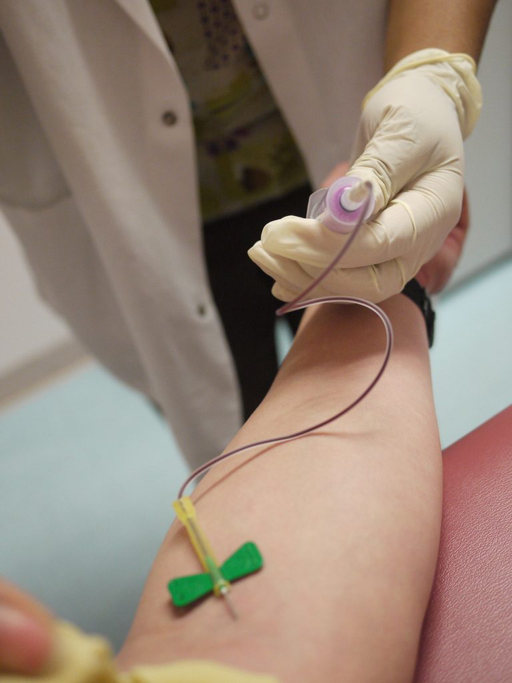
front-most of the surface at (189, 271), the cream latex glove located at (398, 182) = The cream latex glove located at (398, 182).
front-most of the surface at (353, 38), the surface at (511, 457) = The surface at (511, 457).
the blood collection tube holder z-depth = 39.0 centimetres.
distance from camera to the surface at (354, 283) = 42.7 centimetres.
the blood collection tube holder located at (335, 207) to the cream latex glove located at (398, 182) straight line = 7.0 centimetres.
